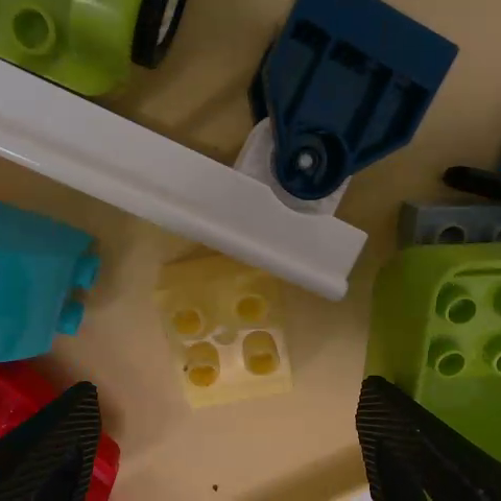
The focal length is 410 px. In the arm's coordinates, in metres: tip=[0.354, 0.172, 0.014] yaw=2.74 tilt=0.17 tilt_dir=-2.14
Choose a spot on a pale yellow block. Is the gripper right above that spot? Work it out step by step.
Pale yellow block: pixel (224, 328)
Spot straight below the gripper: (227, 349)
Gap right in the picture ≈ -0.001 m
Gap up in the picture ≈ 0.006 m
Picture right, in the arm's axes = (cos(yaw), sin(yaw)) = (cos(2.74), sin(2.74)) = (-0.920, 0.391)
Picture up, in the arm's axes = (-sin(yaw), cos(yaw)) = (-0.391, -0.920)
Move = gap right × picture right + gap up × picture up = -0.001 × (-0.920, 0.391) + 0.006 × (-0.391, -0.920) = (-0.001, -0.006) m
Target = tip + move = (0.354, 0.172) + (-0.001, -0.006) = (0.353, 0.166) m
Distance to move = √((-0.001)² + (-0.006)²) = 0.006 m
Lined up (within 0.02 m)? 0.006 < 0.02, so yes
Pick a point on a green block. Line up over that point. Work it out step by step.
Green block: pixel (481, 343)
Spot straight below the gripper: (227, 349)
Gap right in the picture ≈ 0.056 m
Gap up in the picture ≈ 0.015 m
Picture right, in the arm's axes = (cos(yaw), sin(yaw)) = (cos(2.74), sin(2.74)) = (-0.920, 0.391)
Picture up, in the arm's axes = (-sin(yaw), cos(yaw)) = (-0.391, -0.920)
Move = gap right × picture right + gap up × picture up = 0.056 × (-0.920, 0.391) + 0.015 × (-0.391, -0.920) = (-0.057, 0.008) m
Target = tip + move = (0.354, 0.172) + (-0.057, 0.008) = (0.297, 0.180) m
Distance to move = √((-0.057)² + 0.008²) = 0.058 m
Lined up already (within 0.02 m)? 0.058 ≥ 0.02, so no
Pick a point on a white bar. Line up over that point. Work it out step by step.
White bar: pixel (124, 188)
Spot straight below the gripper: (227, 349)
Gap right in the picture ≈ -0.020 m
Gap up in the picture ≈ 0.050 m
Picture right, in the arm's axes = (cos(yaw), sin(yaw)) = (cos(2.74), sin(2.74)) = (-0.920, 0.391)
Picture up, in the arm's axes = (-sin(yaw), cos(yaw)) = (-0.391, -0.920)
Move = gap right × picture right + gap up × picture up = -0.020 × (-0.920, 0.391) + 0.050 × (-0.391, -0.920) = (-0.001, -0.054) m
Target = tip + move = (0.354, 0.172) + (-0.001, -0.054) = (0.353, 0.118) m
Distance to move = √((-0.001)² + (-0.054)²) = 0.054 m
Lined up already (within 0.02 m)? 0.054 ≥ 0.02, so no
